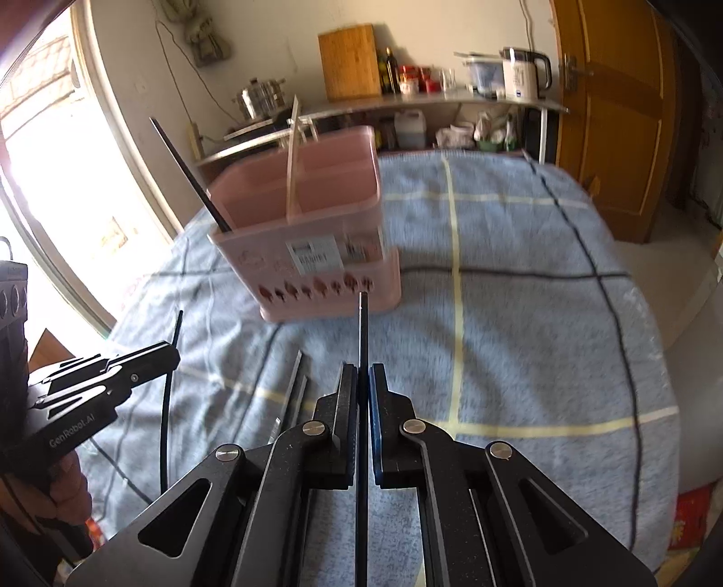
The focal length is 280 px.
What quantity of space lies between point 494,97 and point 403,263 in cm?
103.7

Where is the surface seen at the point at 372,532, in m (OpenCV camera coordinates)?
(0.008, 0.150, 0.137)

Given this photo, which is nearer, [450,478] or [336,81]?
[450,478]

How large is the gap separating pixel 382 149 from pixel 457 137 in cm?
41.9

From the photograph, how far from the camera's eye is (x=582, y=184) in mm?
960

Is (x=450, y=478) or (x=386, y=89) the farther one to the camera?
(x=386, y=89)

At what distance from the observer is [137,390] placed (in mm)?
254

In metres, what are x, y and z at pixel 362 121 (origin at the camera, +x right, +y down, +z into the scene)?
(0.014, -0.970, 1.255)

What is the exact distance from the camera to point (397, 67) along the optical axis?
1.037 m

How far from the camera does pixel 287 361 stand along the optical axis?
0.240m

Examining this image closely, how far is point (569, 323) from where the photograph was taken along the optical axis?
194 millimetres

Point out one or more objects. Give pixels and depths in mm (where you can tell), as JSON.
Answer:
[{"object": "basket", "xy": [312, 235], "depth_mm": 199}, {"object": "blue-grey cloth", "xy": [520, 316], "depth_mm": 213}, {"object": "kettle", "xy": [520, 75]}, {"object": "wooden door", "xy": [619, 113]}, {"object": "wooden board", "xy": [350, 61]}]

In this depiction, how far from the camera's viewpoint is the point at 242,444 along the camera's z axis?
0.195 m

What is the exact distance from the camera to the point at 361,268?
22.5cm

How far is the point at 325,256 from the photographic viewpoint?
21.6 cm

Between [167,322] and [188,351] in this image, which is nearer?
[188,351]

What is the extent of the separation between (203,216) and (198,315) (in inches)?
13.36

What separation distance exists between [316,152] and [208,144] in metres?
1.558
